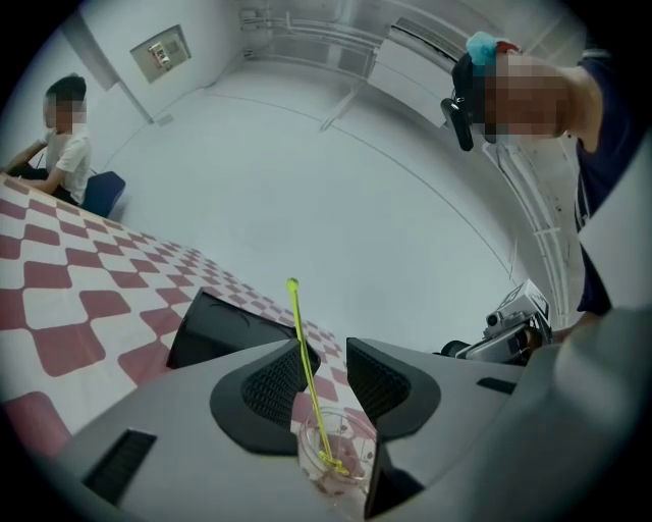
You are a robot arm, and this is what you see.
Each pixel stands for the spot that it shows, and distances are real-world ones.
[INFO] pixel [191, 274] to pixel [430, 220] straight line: 147.4 cm
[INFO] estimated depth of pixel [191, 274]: 44.8 cm
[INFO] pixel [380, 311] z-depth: 90.9 cm
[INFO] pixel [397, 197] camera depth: 102.4 cm
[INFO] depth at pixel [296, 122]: 100.8 cm
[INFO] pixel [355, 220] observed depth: 95.3 cm
